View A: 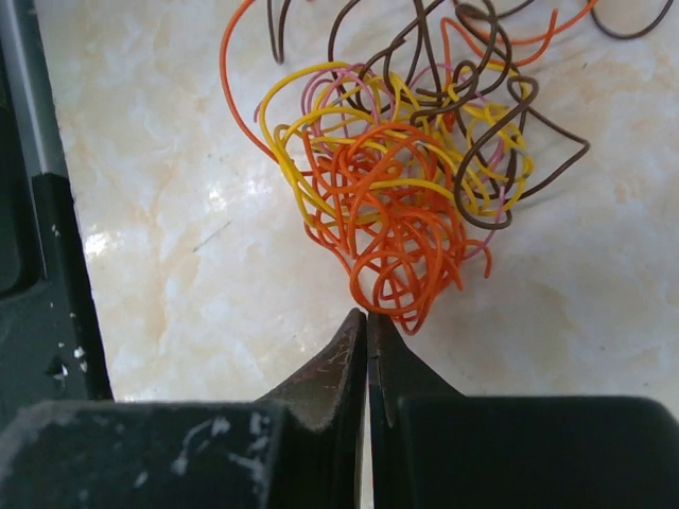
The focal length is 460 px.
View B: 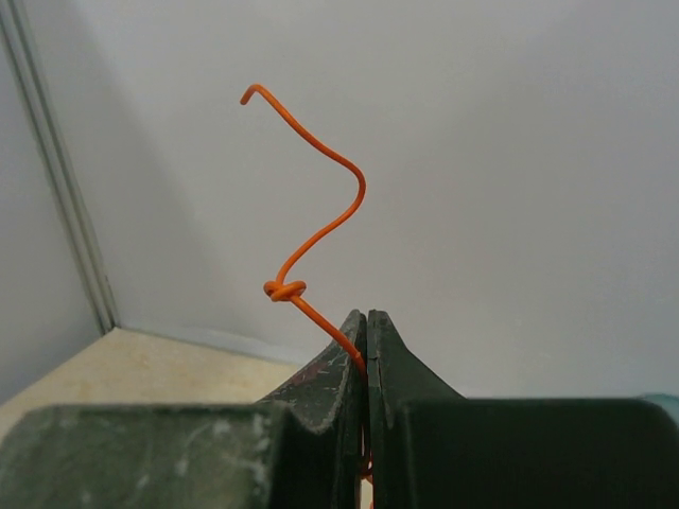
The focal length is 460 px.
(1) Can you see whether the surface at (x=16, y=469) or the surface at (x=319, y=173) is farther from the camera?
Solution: The surface at (x=319, y=173).
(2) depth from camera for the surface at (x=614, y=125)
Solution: 0.50m.
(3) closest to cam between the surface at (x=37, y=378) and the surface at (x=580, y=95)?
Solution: The surface at (x=580, y=95).
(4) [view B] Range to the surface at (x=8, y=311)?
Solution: 0.81m.
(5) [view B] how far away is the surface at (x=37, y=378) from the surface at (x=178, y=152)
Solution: 0.49m.
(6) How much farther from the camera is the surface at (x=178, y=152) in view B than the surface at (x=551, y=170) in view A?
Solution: 0.59m.
